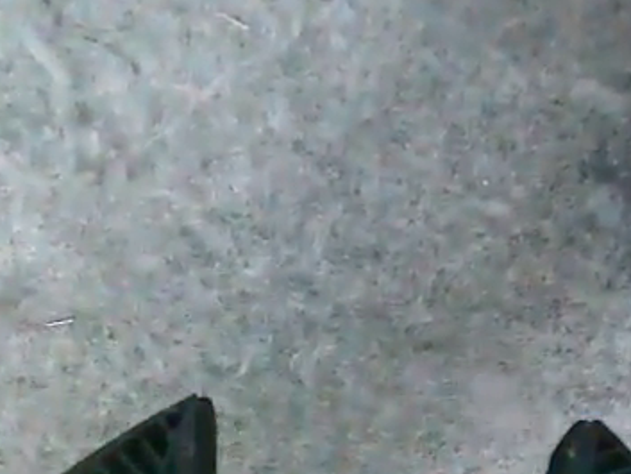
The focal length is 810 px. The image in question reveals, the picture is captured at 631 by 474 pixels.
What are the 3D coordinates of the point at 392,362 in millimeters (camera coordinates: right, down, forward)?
(20, 33, 217)

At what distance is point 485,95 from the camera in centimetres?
19.0

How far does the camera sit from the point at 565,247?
0.205m

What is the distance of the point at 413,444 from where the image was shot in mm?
228

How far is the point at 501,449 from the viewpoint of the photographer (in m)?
0.229

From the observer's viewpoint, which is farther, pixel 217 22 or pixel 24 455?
pixel 24 455

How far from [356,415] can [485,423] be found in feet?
0.115

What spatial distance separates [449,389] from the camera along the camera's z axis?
0.724 feet

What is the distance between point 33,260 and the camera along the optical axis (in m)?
0.204

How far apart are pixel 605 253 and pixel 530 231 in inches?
0.77

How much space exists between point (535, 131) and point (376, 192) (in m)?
0.038

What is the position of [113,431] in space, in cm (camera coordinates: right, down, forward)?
(-5.8, 5.6, 22.6)

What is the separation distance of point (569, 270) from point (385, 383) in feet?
0.181

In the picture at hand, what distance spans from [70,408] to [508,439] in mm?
123

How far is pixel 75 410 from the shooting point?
22.2 centimetres

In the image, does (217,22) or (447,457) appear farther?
(447,457)

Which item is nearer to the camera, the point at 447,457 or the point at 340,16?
the point at 340,16

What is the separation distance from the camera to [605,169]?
197 millimetres

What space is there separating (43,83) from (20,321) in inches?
2.55

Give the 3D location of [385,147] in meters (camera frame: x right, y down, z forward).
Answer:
(0.016, -0.021, 0.194)

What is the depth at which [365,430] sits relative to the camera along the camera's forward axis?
0.740ft
